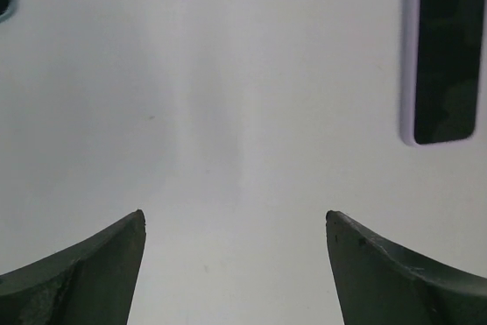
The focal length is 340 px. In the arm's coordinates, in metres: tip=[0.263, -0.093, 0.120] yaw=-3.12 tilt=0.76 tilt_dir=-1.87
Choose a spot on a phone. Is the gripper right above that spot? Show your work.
Phone: at (444, 3)
Where the gripper would land: (194, 180)
Offset right in the image ≈ 0.206 m
Offset up in the image ≈ 0.136 m
Image right, in the arm's axes = (cos(yaw), sin(yaw)) = (cos(-3.12), sin(-3.12)) = (-1.000, -0.022)
Image up, in the arm's axes = (-sin(yaw), cos(yaw)) = (0.022, -1.000)
Move = offset right * image right + offset up * image up = 0.206 * (-1.000, -0.022) + 0.136 * (0.022, -1.000) = (-0.203, -0.141) m
New position = tip + move = (0.263, -0.093) + (-0.203, -0.141) = (0.060, -0.234) m
Distance to move = sqrt((-0.203)^2 + (-0.141)^2) = 0.247 m
Lined up (within 0.02 m)? 0.247 >= 0.02, so no
